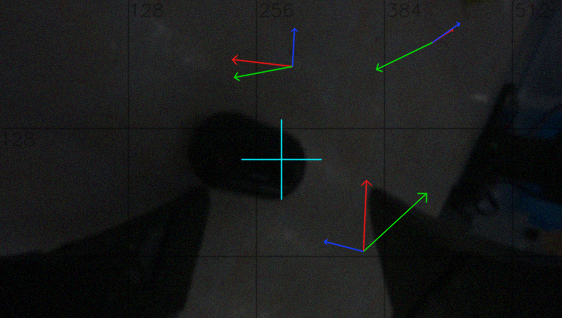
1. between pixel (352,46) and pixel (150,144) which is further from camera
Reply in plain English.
Pixel (352,46) is the farther one.
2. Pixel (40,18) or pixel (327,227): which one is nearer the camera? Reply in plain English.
That would be pixel (40,18).
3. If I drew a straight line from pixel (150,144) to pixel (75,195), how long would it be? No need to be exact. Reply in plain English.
The distance is about 4 cm.
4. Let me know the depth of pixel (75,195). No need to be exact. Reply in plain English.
Depth: 12 cm.
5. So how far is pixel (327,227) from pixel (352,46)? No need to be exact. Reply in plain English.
I'd say 14 cm.
